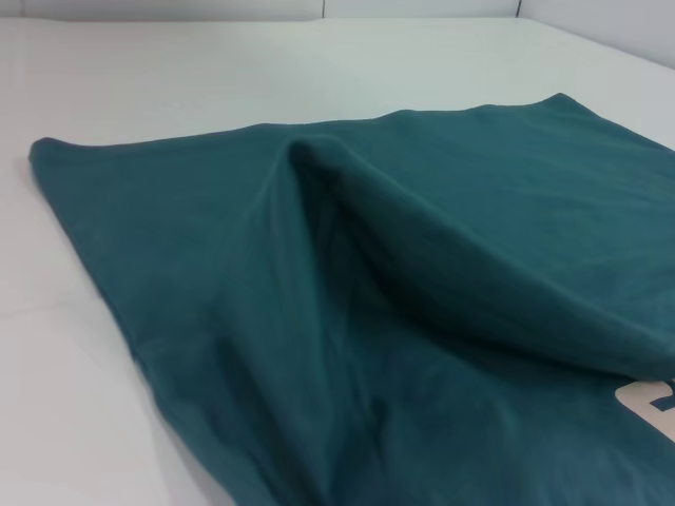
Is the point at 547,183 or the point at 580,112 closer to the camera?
the point at 547,183

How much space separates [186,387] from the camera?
269mm

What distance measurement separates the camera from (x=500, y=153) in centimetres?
54.3

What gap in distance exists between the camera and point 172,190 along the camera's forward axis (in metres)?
0.419

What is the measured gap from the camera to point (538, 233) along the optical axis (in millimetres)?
425

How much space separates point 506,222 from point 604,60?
0.583 metres

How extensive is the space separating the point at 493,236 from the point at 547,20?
31.02 inches

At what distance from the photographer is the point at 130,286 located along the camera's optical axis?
0.328 m

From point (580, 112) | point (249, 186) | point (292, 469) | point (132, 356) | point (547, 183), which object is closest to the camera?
point (292, 469)

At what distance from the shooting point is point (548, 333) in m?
0.294

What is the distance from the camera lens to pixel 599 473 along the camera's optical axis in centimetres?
25.2

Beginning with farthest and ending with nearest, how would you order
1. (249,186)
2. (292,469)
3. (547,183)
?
(547,183) → (249,186) → (292,469)

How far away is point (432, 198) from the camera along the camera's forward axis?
455 mm

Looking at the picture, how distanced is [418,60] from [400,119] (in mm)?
235

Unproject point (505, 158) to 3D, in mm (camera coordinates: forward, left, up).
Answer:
(535, -145, 82)

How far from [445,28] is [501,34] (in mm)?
87

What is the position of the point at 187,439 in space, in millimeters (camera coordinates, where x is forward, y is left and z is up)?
(249, 55, -70)

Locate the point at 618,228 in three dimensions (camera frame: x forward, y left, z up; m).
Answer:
(0.443, -0.197, 0.020)

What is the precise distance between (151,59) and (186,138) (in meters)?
0.222

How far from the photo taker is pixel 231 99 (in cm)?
59.4

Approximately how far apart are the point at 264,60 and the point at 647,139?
15.72 inches

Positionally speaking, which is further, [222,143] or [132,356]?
[222,143]

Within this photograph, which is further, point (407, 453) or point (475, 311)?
point (475, 311)
